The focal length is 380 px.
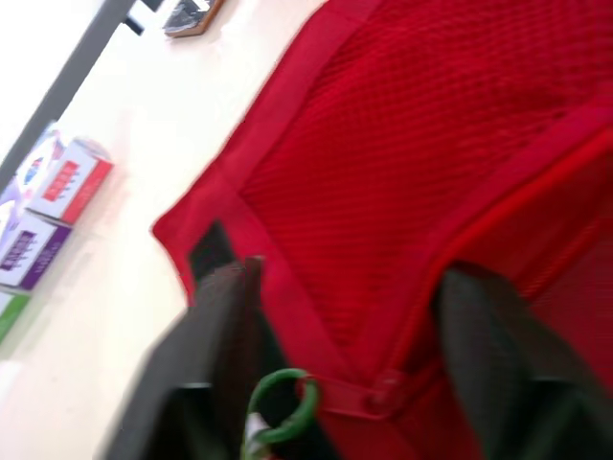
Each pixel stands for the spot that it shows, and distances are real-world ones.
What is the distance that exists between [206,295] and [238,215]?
98 millimetres

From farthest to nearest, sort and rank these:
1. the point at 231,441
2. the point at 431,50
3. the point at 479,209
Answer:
1. the point at 431,50
2. the point at 479,209
3. the point at 231,441

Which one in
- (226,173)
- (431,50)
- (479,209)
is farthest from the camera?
(226,173)

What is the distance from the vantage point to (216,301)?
0.072 meters

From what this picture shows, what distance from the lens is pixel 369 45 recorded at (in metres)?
0.153

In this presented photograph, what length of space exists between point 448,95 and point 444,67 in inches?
0.46

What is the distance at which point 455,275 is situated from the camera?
7.9 centimetres

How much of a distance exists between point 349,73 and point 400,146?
0.170 feet

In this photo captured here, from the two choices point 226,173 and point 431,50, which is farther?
point 226,173

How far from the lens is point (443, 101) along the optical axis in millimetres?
119

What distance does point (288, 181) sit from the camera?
0.494ft

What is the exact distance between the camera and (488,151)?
100mm

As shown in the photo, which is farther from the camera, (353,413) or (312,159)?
(312,159)

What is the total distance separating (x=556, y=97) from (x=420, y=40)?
56 mm

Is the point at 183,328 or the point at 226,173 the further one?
the point at 226,173

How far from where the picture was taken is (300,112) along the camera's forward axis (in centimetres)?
16.2

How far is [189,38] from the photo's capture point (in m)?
0.326

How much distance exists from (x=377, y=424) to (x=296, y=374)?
0.028 m

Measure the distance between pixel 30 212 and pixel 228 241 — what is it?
0.693 ft

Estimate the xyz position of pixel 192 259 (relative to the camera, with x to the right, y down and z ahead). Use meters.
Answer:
(-0.054, 0.013, 0.177)

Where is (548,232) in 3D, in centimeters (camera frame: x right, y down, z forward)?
(5.4, 0.0, 8.4)

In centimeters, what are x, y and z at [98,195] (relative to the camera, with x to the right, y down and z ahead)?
(-16.4, -2.7, 29.3)

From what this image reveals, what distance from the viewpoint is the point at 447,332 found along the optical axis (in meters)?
0.080
